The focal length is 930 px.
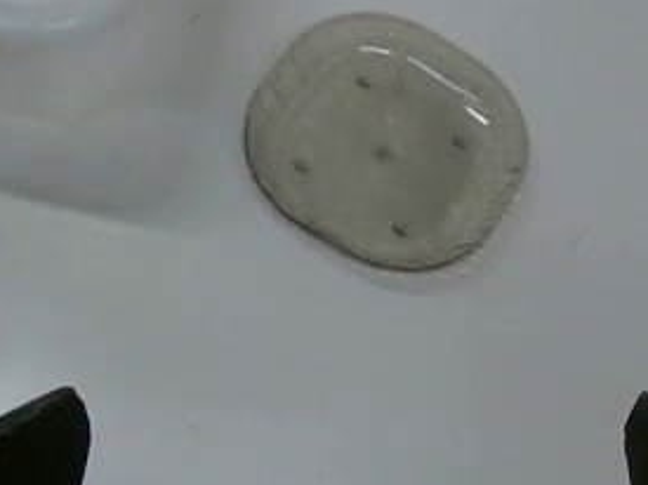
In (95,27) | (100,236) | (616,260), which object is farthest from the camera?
(616,260)

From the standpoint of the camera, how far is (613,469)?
17.87 inches

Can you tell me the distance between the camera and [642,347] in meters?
0.48

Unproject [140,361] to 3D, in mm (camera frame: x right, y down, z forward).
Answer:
(-87, 57, 444)

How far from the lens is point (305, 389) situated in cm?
44.9

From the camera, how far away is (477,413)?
0.46m

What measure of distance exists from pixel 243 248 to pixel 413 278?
0.09 meters

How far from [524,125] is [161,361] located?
0.24 meters

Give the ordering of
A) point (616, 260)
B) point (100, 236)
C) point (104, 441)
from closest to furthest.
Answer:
1. point (104, 441)
2. point (100, 236)
3. point (616, 260)

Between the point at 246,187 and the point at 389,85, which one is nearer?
the point at 246,187

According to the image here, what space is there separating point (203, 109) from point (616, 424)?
27.2 cm

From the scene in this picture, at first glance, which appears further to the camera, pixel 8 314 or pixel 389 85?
pixel 389 85

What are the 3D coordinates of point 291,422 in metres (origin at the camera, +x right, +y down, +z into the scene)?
(-0.015, 0.086, 0.442)

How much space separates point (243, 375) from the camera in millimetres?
448

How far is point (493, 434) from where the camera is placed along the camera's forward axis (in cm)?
45.3

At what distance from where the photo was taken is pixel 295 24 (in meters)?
0.53

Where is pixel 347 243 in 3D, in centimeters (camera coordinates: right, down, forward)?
(1.3, 0.1, 48.2)

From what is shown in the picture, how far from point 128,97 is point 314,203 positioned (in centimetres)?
11.2

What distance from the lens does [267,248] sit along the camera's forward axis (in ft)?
1.56

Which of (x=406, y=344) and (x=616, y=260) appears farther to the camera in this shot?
(x=616, y=260)

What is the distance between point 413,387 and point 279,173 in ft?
0.44

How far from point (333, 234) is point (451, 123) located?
0.10m

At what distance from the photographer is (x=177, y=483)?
0.42 meters
